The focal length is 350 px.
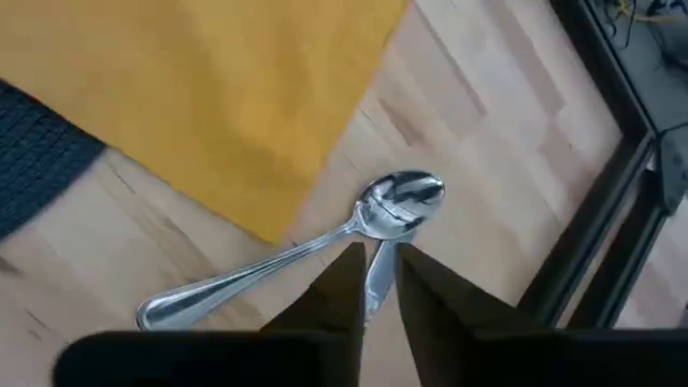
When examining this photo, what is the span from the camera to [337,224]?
0.209 meters

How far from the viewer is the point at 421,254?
9.5 cm

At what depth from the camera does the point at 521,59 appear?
0.293 metres

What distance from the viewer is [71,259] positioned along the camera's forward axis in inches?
6.02

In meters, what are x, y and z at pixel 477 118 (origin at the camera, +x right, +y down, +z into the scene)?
(0.101, -0.057, 0.265)

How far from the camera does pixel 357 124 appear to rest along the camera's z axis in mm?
221

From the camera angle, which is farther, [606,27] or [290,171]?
[606,27]

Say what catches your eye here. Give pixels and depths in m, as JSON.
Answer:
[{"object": "spoon", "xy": [400, 204], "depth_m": 0.212}]

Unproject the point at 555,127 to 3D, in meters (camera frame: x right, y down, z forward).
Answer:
(0.184, -0.058, 0.303)

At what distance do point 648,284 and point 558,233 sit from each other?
5.24 inches

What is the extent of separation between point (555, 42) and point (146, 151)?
344 millimetres

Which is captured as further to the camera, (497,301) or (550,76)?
(550,76)

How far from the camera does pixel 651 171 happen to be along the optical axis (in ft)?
1.070

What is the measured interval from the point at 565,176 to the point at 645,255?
0.104 m

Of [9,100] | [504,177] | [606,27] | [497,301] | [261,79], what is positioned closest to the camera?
[497,301]

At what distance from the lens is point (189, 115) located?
179 mm

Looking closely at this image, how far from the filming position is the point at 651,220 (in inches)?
12.55

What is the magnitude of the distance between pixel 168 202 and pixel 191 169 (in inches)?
0.79
